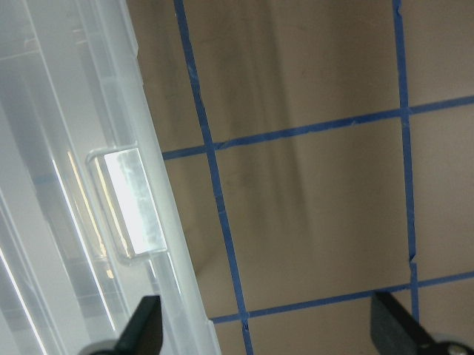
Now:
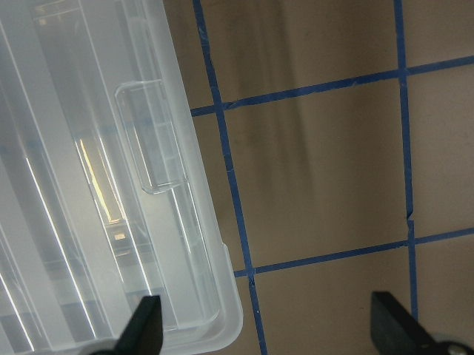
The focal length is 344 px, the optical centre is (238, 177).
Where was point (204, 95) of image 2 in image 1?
[193, 135]
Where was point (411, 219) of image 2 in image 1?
[414, 261]
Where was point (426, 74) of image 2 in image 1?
[430, 113]
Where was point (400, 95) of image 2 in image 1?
[402, 134]
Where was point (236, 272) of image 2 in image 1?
[228, 317]
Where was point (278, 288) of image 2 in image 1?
[273, 332]
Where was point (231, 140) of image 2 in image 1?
[223, 182]
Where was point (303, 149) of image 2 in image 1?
[299, 191]
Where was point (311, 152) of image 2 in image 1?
[308, 194]
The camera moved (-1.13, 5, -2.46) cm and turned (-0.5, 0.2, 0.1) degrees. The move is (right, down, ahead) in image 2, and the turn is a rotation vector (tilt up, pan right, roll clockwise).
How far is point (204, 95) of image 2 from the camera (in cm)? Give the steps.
In image 1: (193, 135)
Lens distortion: small
Without the rotation = (193, 135) rotated by (0.5, -0.2, -0.1) degrees = (192, 132)
Parallax in y = 132 - 95 = 37 px
Pixels from centre = 132 - 177 = -45 px
Depth = (focal length × move down - pixels from centre × move ahead) / parallax = (344 × 5 - (-45) × (-2.46)) / 37 = (1720 - 110.7) / 37 = 1609.3 / 37 = 43.5 cm
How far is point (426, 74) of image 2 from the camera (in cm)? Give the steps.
In image 1: (430, 113)
Lens distortion: small
Without the rotation = (430, 113) rotated by (0.5, -0.2, -0.1) degrees = (429, 110)
Parallax in y = 110 - 74 = 36 px
Pixels from centre = 110 - 177 = -67 px
Depth = (focal length × move down - pixels from centre × move ahead) / parallax = (344 × 5 - (-67) × (-2.46)) / 36 = (1720 - 164.82) / 36 = 1555.18 / 36 = 43.2 cm
